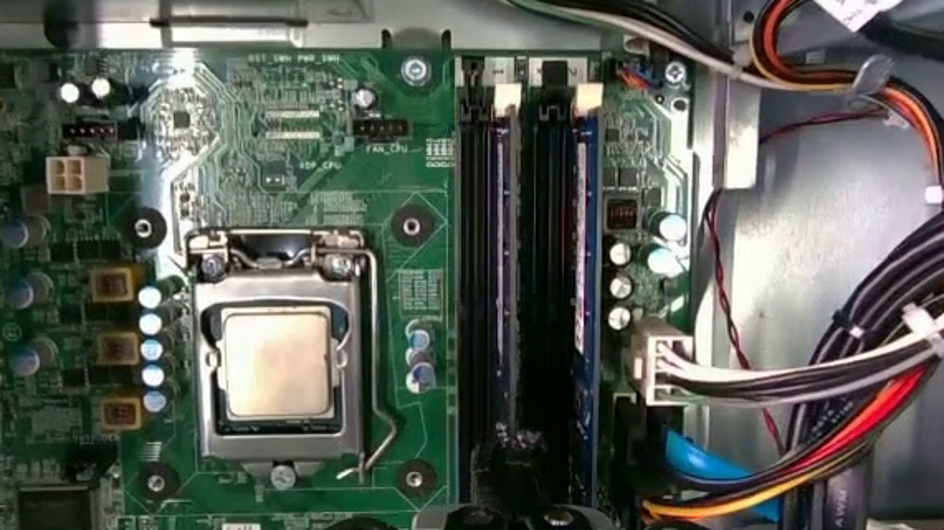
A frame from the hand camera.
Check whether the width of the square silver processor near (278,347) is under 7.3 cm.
Yes
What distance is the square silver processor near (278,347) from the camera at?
18.3 cm
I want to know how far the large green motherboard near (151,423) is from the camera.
18.9 cm
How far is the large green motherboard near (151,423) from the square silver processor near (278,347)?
4.6 cm
